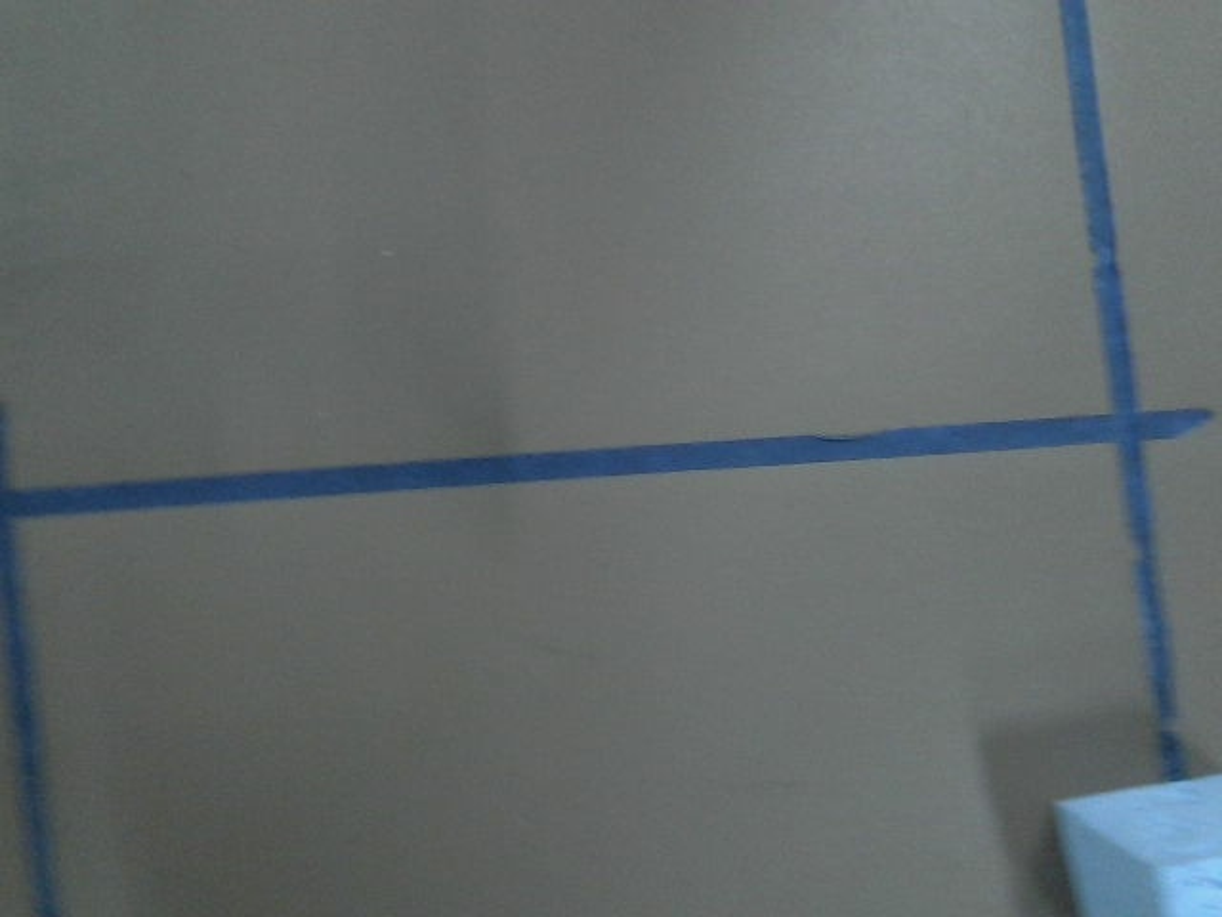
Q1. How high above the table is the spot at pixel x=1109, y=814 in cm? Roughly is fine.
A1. 2

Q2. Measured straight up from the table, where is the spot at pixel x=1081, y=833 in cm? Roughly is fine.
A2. 2

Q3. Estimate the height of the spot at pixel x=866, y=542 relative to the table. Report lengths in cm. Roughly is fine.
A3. 0

